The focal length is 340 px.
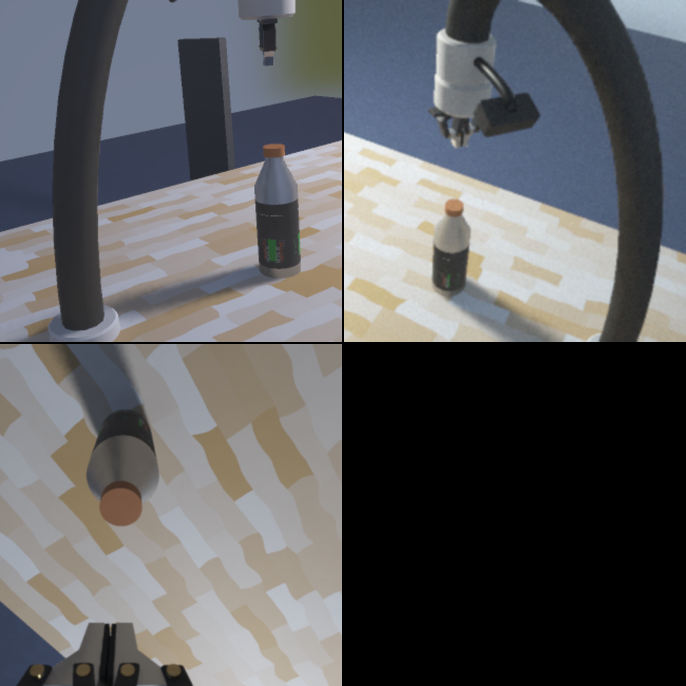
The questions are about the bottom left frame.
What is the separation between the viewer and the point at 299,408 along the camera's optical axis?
0.411 metres

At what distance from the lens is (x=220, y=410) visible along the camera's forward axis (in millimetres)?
402

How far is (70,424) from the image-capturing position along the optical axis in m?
0.390

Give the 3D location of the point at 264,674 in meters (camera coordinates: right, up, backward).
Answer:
(0.164, -0.282, -0.631)

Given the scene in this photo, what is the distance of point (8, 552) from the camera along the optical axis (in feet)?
1.520

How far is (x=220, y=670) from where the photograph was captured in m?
0.616

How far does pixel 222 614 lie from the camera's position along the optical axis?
554mm

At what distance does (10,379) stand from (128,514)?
9.49 inches

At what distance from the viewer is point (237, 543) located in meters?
0.493

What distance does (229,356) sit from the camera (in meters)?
0.376

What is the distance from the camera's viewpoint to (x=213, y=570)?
0.511 m

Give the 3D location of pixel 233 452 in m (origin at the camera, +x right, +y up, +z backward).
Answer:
(0.075, 0.076, -0.428)

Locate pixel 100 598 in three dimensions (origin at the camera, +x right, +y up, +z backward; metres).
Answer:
(-0.108, -0.128, -0.517)
